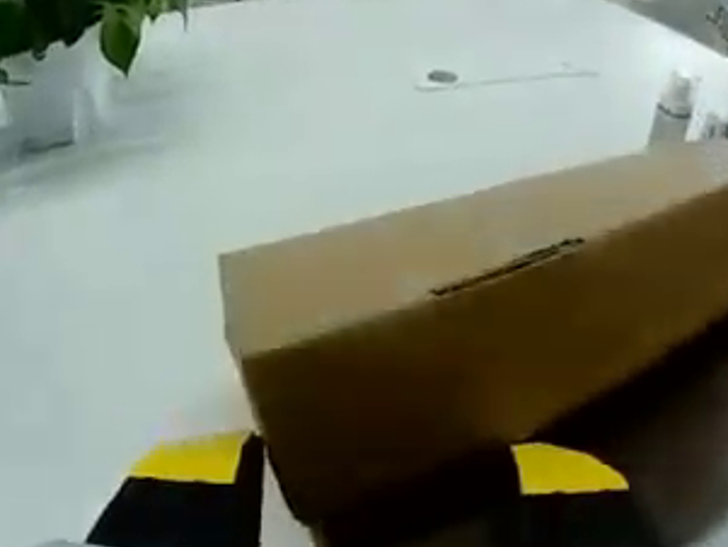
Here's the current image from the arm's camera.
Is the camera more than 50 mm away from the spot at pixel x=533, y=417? Yes
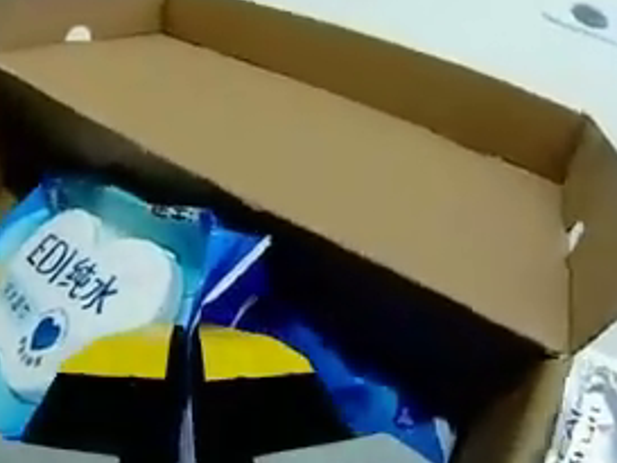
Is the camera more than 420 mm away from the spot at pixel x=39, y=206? No
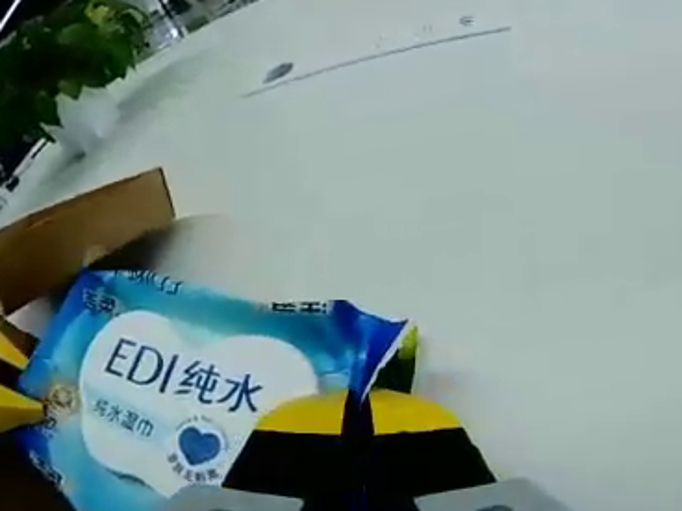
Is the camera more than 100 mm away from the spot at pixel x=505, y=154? Yes
